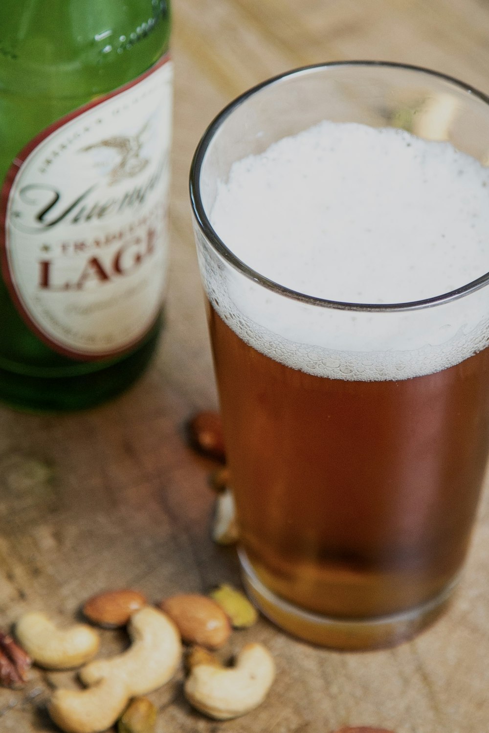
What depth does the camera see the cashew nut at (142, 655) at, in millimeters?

Roughly 383 mm.

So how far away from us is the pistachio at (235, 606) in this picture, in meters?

Approximately 0.399 m.

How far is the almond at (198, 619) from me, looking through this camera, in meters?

Somewhere near 0.390 m.

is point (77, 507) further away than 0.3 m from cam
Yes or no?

Yes

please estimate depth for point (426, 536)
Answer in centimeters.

It's roughly 37.0 cm from the lens.

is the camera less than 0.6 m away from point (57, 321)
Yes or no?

Yes

